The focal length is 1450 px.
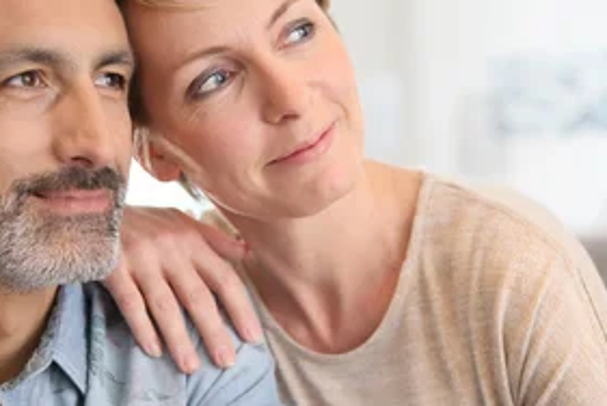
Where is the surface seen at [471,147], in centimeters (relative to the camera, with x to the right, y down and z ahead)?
(78, -25, 668)

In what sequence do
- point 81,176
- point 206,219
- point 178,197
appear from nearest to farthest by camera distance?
1. point 81,176
2. point 206,219
3. point 178,197

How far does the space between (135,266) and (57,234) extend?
0.62 ft

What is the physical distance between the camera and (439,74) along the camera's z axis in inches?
277

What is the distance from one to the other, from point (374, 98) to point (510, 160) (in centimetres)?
107

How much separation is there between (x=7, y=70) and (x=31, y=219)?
16cm

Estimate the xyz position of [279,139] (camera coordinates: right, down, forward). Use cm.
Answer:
(-3, -8, 172)

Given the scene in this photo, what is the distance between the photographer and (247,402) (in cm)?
164

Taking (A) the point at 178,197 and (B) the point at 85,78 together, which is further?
(A) the point at 178,197

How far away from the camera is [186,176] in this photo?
1.89 meters

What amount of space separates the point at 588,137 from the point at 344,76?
4.52 m

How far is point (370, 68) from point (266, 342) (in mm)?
5425

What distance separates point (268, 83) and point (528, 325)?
0.41m

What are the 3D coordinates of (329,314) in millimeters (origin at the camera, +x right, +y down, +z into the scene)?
(33, 140, 1822)

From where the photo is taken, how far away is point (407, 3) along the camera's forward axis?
7.24 metres

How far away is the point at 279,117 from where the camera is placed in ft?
5.62

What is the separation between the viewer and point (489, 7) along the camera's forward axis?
6669 millimetres

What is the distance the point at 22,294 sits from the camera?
1.60 meters

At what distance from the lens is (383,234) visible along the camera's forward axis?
1.82 metres

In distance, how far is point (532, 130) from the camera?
6.39 meters

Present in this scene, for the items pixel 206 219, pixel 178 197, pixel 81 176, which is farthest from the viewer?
pixel 178 197

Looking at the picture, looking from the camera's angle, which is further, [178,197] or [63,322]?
[178,197]
